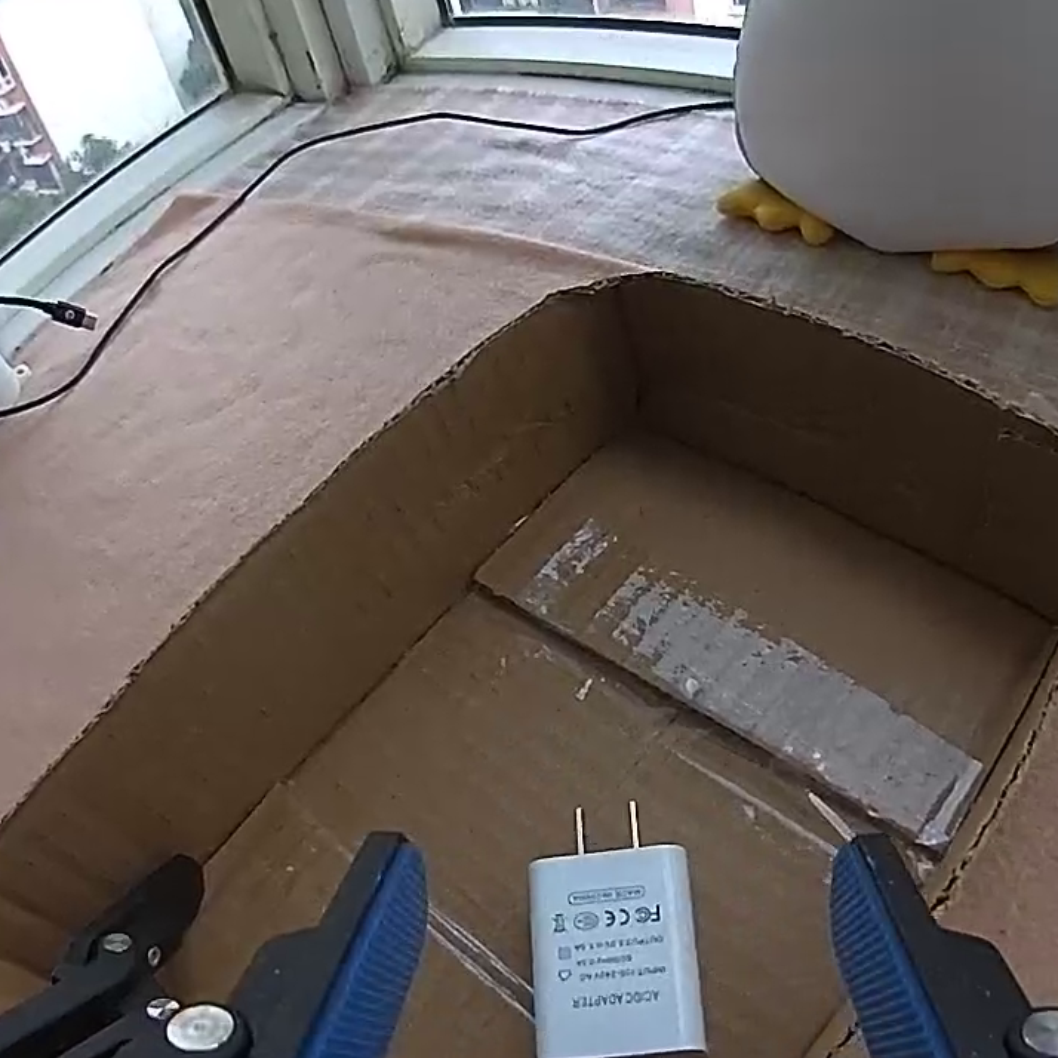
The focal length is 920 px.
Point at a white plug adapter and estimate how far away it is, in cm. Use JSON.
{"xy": [617, 989], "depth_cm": 17.7}
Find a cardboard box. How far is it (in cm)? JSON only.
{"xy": [698, 554], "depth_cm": 26.7}
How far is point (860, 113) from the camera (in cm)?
30.4
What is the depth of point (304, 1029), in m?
0.077
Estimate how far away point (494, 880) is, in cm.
22.1
